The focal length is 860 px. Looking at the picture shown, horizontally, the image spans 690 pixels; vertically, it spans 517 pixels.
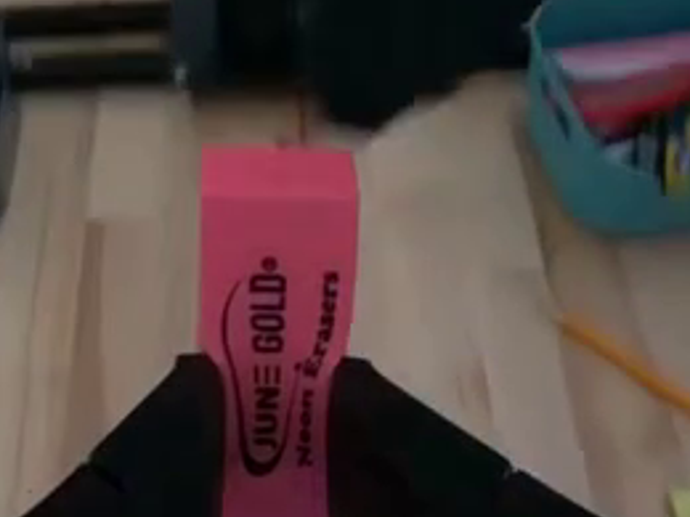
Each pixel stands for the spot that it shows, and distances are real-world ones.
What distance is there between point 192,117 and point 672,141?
29.8cm

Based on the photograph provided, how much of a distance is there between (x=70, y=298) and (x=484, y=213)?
261mm

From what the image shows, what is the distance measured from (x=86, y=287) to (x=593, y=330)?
295 millimetres

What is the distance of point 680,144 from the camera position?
1.672ft

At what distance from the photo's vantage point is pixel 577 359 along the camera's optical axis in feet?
1.646

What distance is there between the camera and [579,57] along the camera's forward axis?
53.1 centimetres

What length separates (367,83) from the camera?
0.136 meters

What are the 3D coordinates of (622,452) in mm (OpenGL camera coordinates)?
(141, -101, -473)

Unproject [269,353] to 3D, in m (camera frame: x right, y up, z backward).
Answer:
(-0.010, -0.012, -0.109)

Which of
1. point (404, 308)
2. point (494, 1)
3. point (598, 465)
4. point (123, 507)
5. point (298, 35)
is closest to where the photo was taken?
point (123, 507)

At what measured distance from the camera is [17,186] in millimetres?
546

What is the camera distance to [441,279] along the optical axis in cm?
52.5

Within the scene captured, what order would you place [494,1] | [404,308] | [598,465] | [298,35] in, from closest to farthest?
[494,1] → [598,465] → [404,308] → [298,35]

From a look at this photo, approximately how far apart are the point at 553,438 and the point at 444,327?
0.083m

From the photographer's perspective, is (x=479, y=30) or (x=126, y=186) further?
(x=126, y=186)

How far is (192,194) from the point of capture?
551 millimetres

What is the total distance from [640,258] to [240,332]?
1.551ft

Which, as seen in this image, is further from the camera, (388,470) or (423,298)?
(423,298)

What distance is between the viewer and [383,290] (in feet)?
1.704

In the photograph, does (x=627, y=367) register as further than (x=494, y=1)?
Yes

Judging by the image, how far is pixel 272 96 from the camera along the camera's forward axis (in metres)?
0.602

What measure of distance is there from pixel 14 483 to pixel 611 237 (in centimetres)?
37.6

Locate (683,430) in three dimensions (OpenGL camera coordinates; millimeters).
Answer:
(174, -91, -483)
